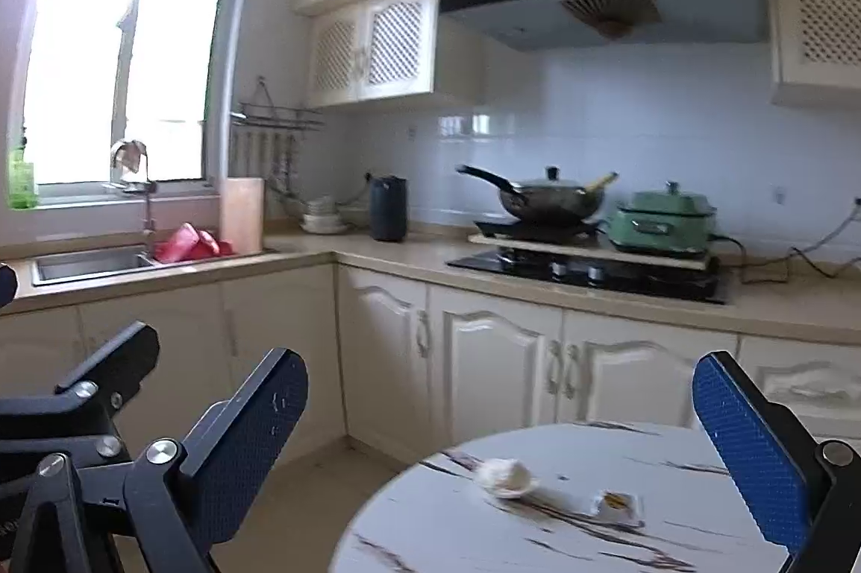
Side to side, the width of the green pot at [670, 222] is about 15.1 centimetres.
